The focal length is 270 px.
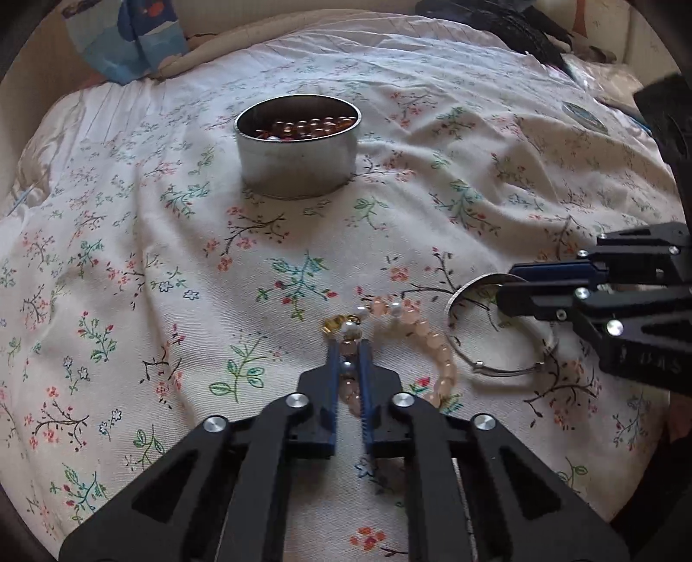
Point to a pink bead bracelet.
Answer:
(437, 346)

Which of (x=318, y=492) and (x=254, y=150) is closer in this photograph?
(x=318, y=492)

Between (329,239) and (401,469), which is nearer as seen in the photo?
(401,469)

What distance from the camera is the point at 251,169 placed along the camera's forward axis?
0.174m

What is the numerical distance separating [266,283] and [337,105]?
16.6cm

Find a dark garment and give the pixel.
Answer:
[519,25]

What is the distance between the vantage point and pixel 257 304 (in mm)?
136

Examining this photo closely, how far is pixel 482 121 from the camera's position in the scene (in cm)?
18.7

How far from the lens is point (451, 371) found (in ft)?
0.362

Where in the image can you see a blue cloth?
(129,39)

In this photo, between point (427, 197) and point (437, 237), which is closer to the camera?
point (437, 237)

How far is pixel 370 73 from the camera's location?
29.9 cm

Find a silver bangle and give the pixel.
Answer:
[493,341]

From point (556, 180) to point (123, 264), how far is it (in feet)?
1.311

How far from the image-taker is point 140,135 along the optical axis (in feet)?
0.974

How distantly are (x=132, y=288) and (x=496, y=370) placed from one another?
0.238 meters

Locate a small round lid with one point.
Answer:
(584, 114)

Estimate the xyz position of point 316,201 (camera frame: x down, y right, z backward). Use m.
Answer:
(-0.056, -0.019, -0.181)

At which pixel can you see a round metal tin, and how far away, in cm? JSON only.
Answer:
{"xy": [297, 148], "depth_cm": 15.3}

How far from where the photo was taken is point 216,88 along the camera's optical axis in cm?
36.0

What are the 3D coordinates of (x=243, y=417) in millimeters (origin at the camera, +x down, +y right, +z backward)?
(55, -40, -92)

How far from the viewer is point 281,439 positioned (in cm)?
6.1

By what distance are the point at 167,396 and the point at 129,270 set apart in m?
0.117
